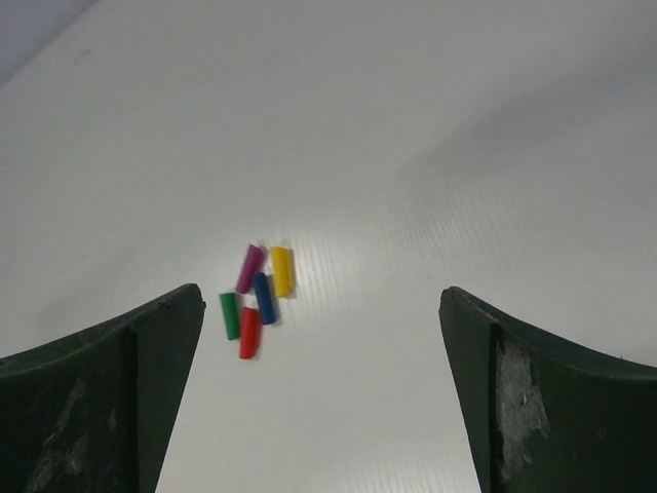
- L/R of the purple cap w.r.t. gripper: Left.
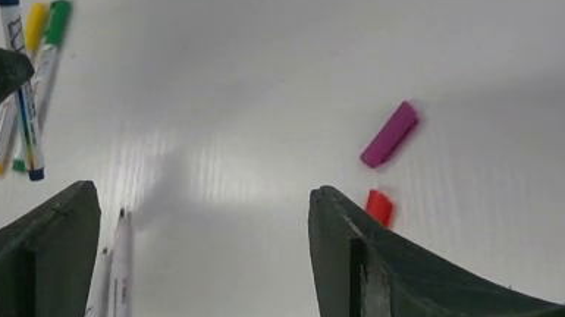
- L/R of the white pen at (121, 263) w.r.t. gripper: Left.
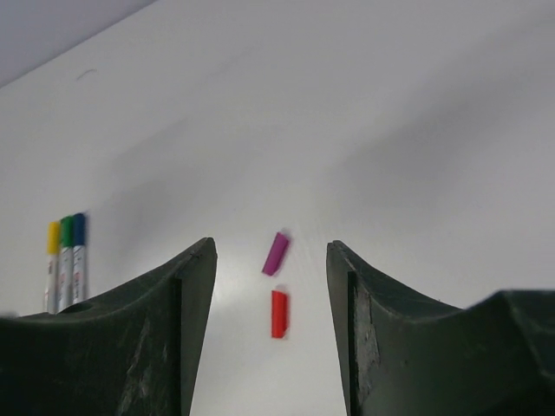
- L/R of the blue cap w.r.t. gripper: Left.
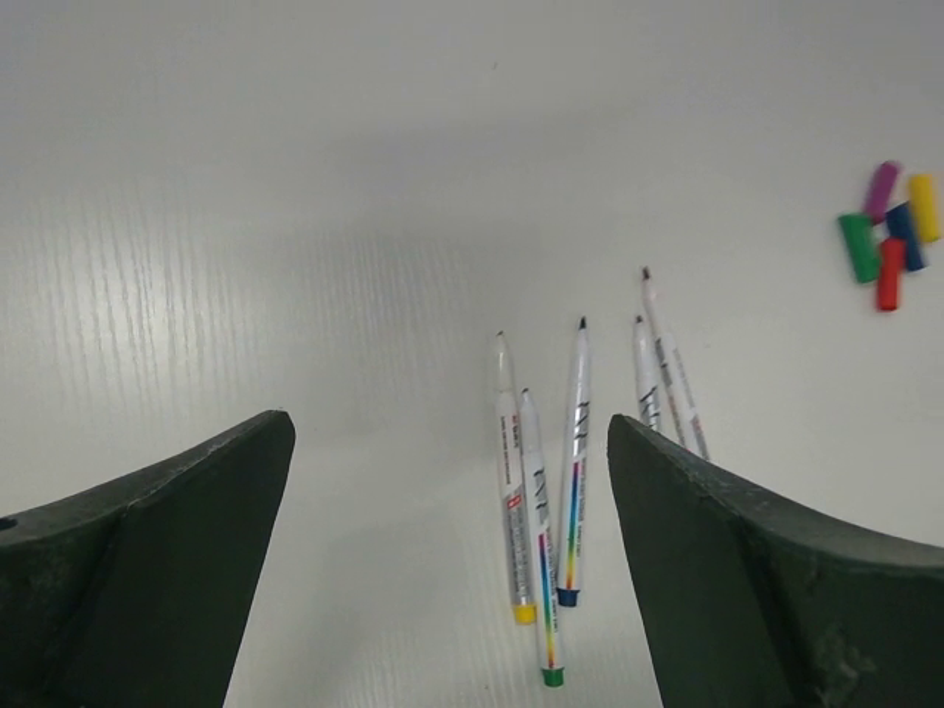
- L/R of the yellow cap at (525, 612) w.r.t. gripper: Right.
